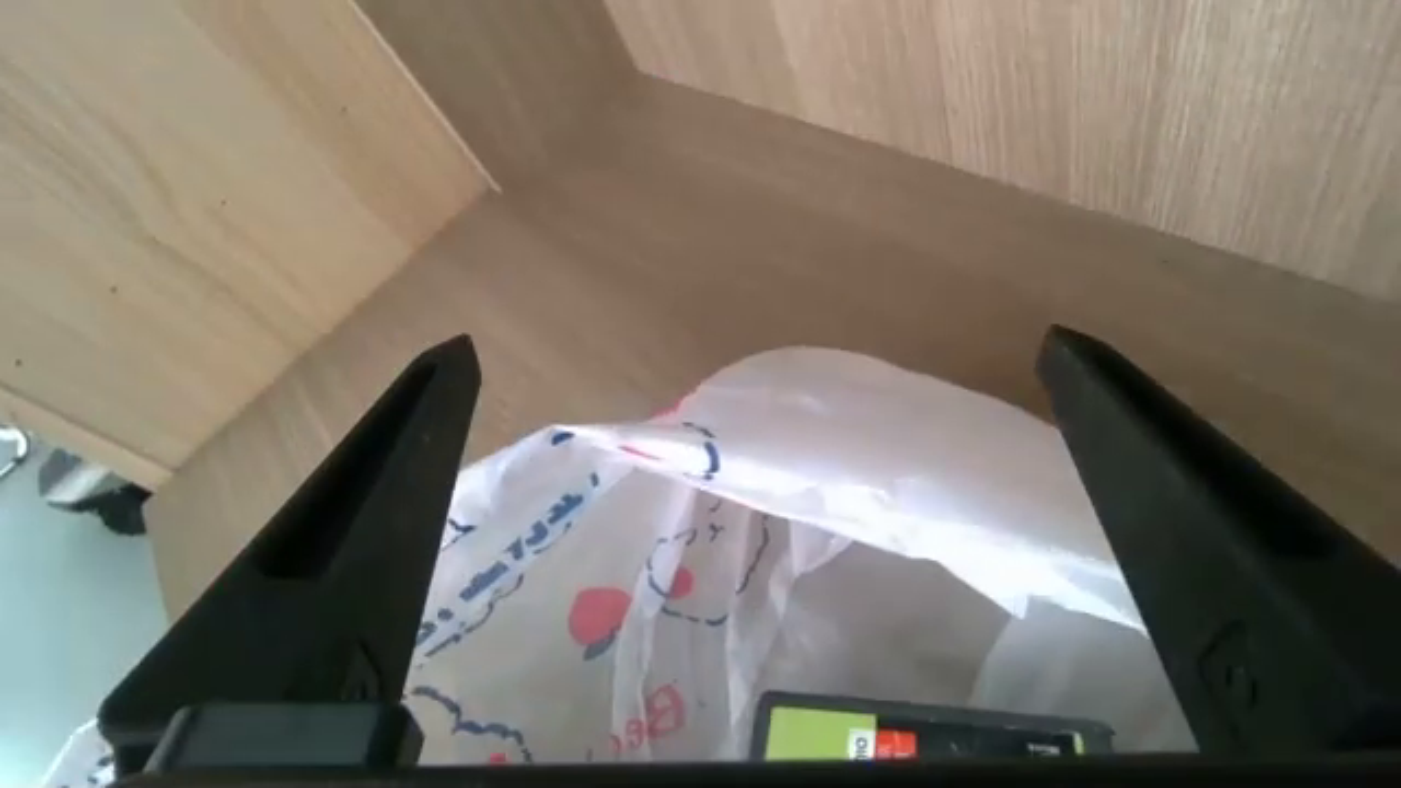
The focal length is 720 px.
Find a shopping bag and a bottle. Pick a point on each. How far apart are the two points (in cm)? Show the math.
Shopping bag: at (655, 546), depth: about 27.5 cm
Bottle: at (931, 729), depth: about 19.5 cm
Gap across the image: about 8.7 cm
Depth gap = 27.5 - 19.5 = 8.0 cm
Straight-line distance = sqrt(gap across the image^2 + depth gap^2) = sqrt(8.7^2 + 8.0^2) = 11.8 cm
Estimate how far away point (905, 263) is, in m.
0.352
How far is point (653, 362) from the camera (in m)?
0.372
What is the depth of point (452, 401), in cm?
11.0
